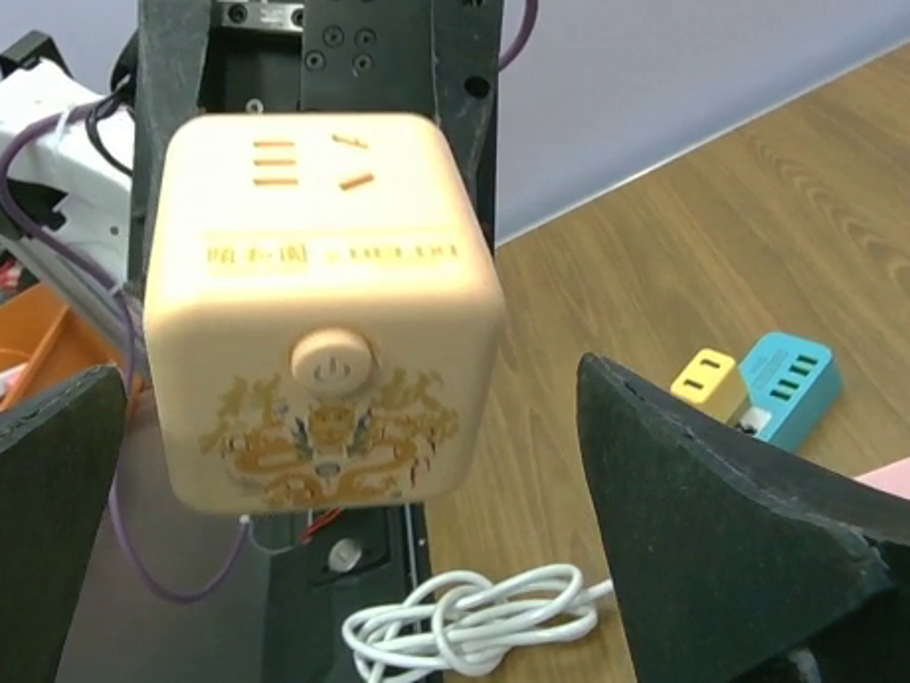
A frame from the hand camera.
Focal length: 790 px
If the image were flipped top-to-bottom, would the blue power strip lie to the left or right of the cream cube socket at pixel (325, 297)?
right
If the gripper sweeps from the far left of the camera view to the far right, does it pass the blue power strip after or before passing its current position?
after
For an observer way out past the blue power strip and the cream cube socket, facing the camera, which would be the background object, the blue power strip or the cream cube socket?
the cream cube socket
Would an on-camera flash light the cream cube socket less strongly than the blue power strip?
no
